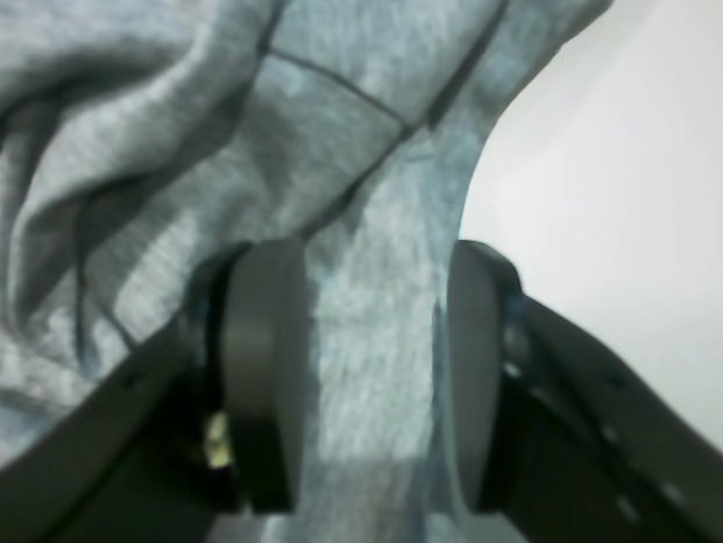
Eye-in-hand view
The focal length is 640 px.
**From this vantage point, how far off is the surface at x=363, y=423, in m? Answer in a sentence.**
The estimated depth of the surface at x=363, y=423 from the camera is 0.126 m.

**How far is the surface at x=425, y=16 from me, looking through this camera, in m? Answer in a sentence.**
Measured from the camera, the surface at x=425, y=16 is 0.147 m away.

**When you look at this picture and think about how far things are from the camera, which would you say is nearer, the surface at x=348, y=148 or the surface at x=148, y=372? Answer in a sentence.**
Comparing the surface at x=348, y=148 and the surface at x=148, y=372, the smaller distance from the camera belongs to the surface at x=148, y=372.

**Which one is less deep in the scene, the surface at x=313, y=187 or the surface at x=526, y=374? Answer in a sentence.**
Between the surface at x=313, y=187 and the surface at x=526, y=374, the one more in the foreground is the surface at x=526, y=374.

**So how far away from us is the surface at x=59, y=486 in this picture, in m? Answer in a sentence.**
The surface at x=59, y=486 is at a depth of 0.065 m.

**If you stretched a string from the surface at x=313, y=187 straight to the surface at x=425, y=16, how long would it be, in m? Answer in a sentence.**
The distance from the surface at x=313, y=187 to the surface at x=425, y=16 is 0.047 m.

